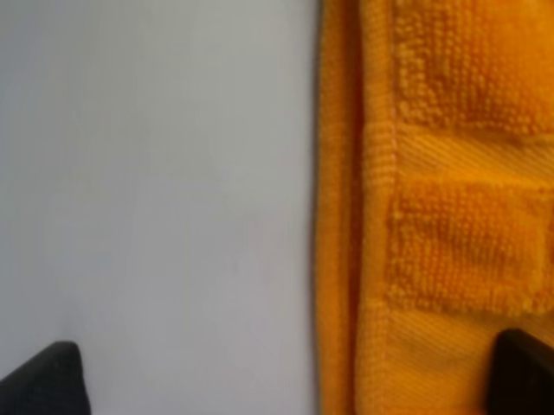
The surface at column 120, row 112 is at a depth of 0.110 metres.
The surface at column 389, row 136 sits 0.109 metres from the camera.
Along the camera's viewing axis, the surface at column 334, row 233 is 0.119 metres out.
